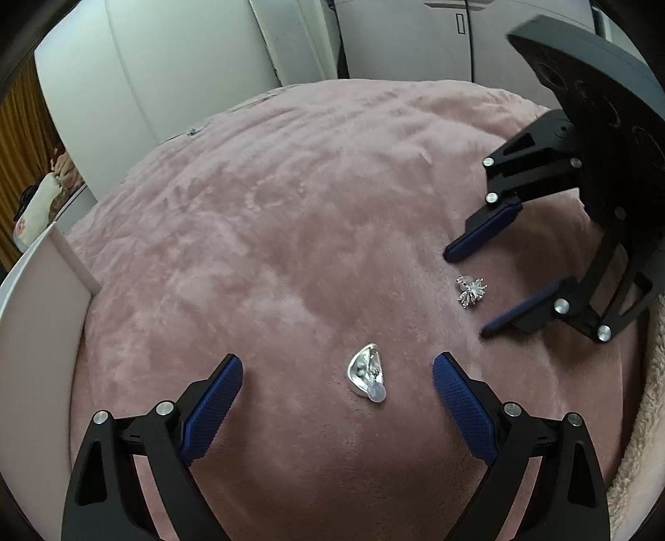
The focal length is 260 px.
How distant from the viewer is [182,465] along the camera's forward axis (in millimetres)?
46

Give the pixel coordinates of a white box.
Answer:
[38, 316]

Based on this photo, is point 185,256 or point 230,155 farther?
point 230,155

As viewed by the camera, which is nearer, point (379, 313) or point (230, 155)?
point (379, 313)

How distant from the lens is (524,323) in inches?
4.06

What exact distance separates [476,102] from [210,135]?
1.512ft

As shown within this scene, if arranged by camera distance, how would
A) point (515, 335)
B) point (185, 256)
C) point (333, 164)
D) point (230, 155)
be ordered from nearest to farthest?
1. point (515, 335)
2. point (185, 256)
3. point (333, 164)
4. point (230, 155)

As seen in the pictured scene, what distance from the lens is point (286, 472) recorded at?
0.299ft

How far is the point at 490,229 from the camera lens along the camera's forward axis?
12.9 centimetres

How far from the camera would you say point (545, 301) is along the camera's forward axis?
94 mm

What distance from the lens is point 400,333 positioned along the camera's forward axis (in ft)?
0.416

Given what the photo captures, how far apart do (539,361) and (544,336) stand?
0.016m

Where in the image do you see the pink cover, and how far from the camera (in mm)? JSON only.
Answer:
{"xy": [316, 200], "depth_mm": 198}

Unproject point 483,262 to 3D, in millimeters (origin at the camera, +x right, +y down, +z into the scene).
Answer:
(93, -15, 140)

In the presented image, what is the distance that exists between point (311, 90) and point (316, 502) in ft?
2.246

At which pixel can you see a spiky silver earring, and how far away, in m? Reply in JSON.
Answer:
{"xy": [471, 290], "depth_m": 0.131}

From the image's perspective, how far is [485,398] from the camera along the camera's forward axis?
0.074 meters

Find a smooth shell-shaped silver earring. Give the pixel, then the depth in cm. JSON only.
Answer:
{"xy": [367, 377], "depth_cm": 11.3}

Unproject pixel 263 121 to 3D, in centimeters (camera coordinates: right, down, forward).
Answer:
(-12.7, -29.2, 36.9)

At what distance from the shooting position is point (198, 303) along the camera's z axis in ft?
0.506

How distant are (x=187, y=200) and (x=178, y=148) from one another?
0.270 m
